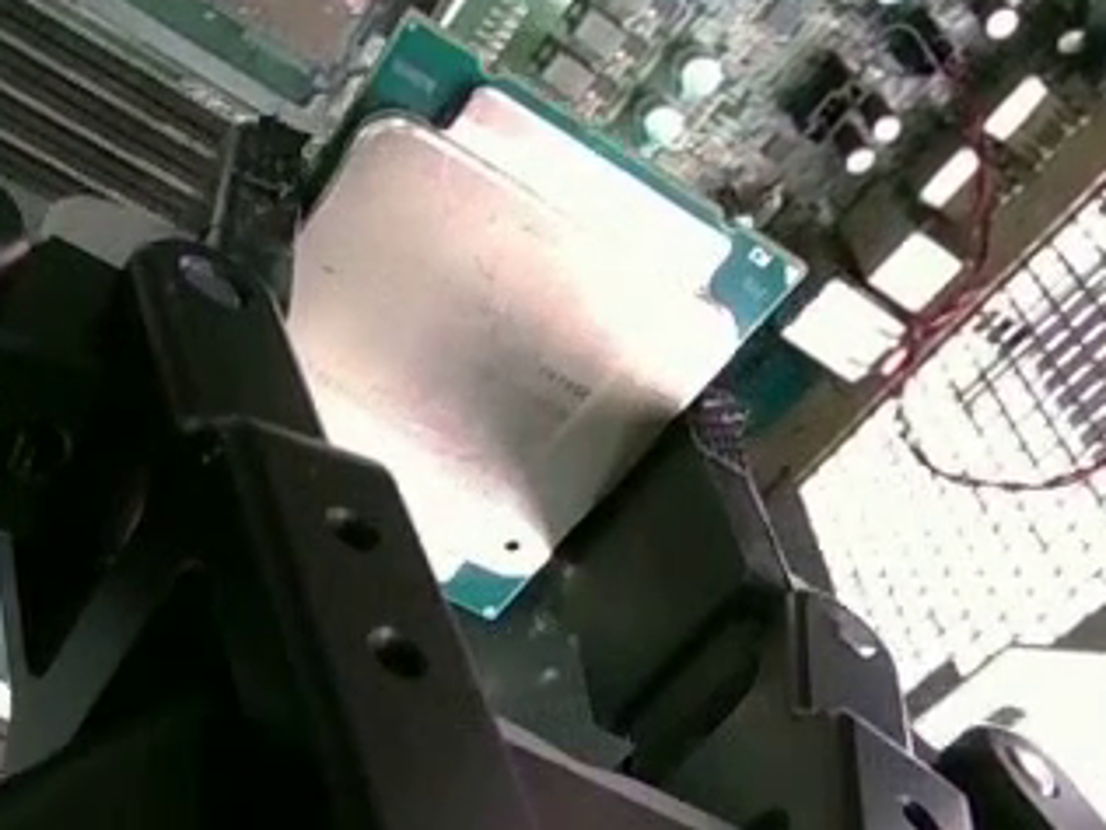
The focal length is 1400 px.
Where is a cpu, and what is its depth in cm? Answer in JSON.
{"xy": [519, 320], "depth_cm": 14.7}
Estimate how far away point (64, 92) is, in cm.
29.9
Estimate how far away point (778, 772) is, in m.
0.112
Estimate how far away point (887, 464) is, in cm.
38.1
